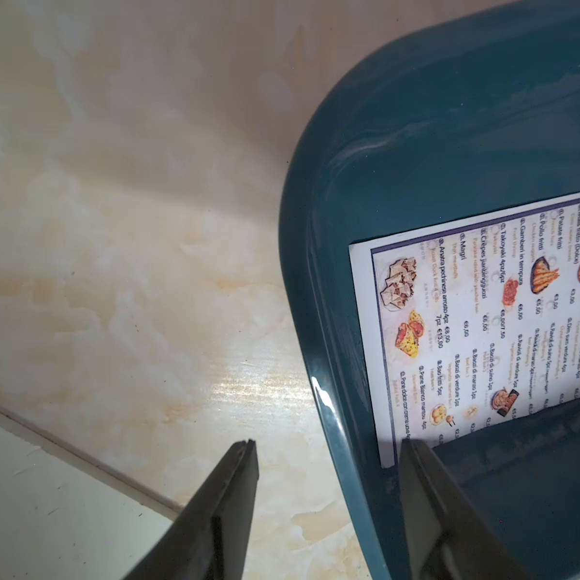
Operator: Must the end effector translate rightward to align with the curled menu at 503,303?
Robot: Yes
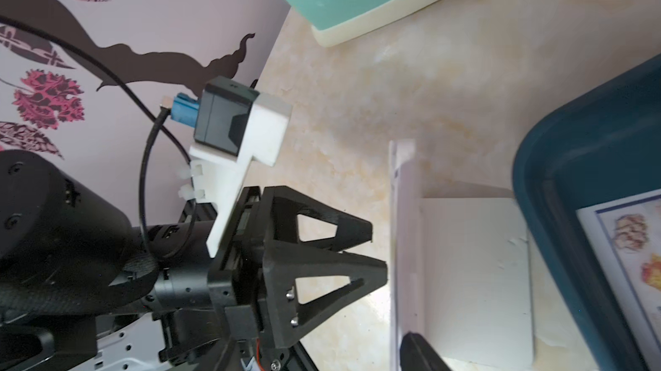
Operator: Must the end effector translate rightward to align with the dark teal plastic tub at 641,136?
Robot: Yes
